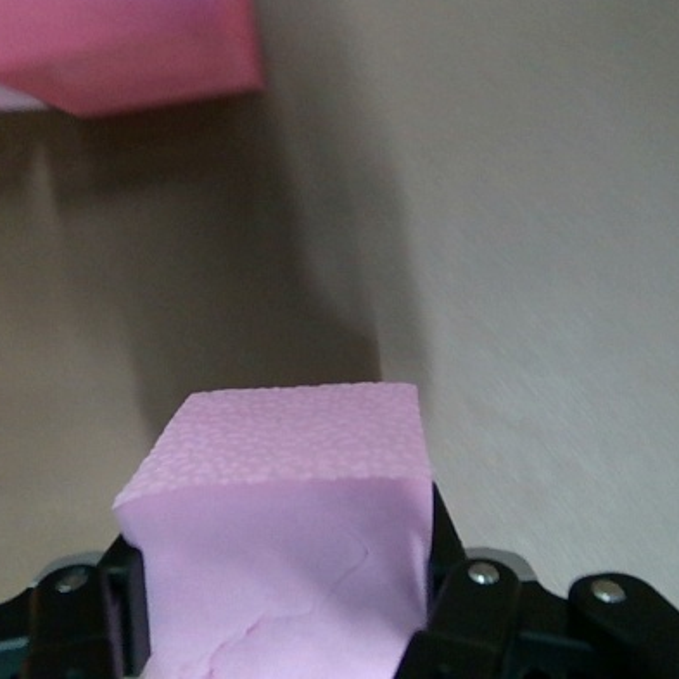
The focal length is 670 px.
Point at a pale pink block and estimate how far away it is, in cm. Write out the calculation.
Pixel: (277, 510)
Opposite edges: (123, 531), (431, 531)
Size in pixels = 431 − 123 = 308 px
Physical size ≈ 5.5 cm
Depth = focal length × physical size / size in pixels = 670 × 5.5 / 308 = 12.0 cm
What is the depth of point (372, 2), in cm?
20.2
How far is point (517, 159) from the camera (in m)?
0.202
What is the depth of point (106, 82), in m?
0.174
